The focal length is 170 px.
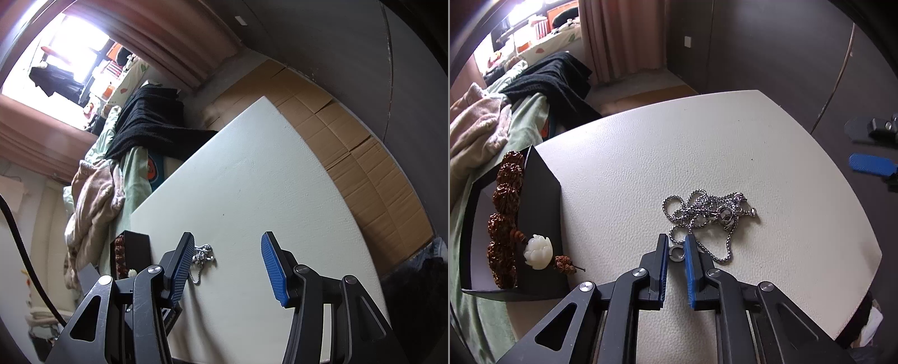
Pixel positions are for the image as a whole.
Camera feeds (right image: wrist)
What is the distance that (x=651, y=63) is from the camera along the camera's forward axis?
1.181 m

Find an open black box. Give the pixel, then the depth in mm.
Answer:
(542,196), 108 mm

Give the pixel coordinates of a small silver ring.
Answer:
[678, 254]

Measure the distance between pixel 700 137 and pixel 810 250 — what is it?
0.164 metres

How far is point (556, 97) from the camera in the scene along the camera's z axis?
1.317 feet

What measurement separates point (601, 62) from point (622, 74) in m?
0.245

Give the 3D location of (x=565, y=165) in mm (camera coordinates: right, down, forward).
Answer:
(-124, -32, 164)

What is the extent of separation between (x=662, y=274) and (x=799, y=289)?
119mm

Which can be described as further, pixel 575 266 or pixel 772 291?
pixel 575 266

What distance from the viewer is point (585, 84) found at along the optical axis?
766 mm

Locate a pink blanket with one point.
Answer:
(475, 123)

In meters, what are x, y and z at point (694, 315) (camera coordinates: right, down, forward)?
(0.013, 0.084, 0.098)

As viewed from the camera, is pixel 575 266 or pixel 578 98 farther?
pixel 578 98

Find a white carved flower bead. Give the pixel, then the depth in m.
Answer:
(537,252), 0.063 m

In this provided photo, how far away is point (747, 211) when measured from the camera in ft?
0.454

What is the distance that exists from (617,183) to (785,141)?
0.208 metres

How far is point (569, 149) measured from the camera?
0.580ft

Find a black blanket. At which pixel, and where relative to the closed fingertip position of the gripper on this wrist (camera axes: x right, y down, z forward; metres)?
(556, 81), offset (-0.427, -0.442, 0.278)

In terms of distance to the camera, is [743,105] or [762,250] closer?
[762,250]

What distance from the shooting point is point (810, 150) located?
0.581ft

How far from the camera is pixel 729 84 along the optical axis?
0.741 metres

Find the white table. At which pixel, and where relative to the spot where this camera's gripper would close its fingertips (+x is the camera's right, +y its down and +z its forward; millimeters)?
(674,140), offset (-1, -94, 50)

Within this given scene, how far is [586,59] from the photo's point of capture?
0.886 m
